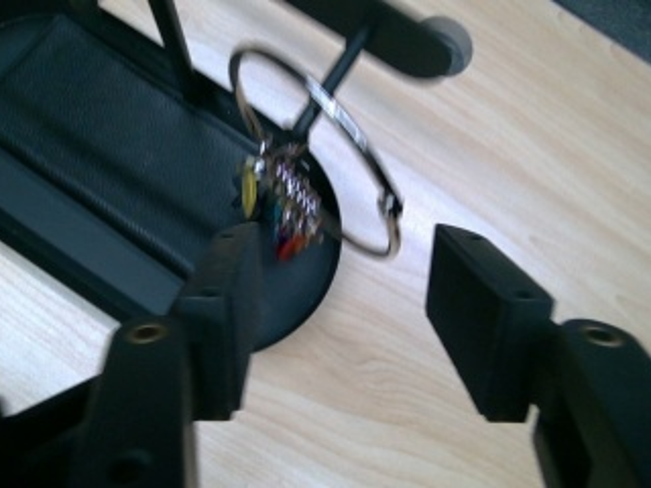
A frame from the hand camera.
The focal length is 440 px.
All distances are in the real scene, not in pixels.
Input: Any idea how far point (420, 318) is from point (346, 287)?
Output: 5 cm
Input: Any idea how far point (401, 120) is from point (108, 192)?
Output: 20 cm
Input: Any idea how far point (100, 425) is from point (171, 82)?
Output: 28 cm
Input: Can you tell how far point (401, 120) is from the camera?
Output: 32 cm
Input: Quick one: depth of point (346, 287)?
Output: 30 cm
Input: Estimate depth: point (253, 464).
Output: 28 cm
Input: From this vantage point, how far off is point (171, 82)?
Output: 29 cm
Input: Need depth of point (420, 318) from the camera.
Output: 31 cm
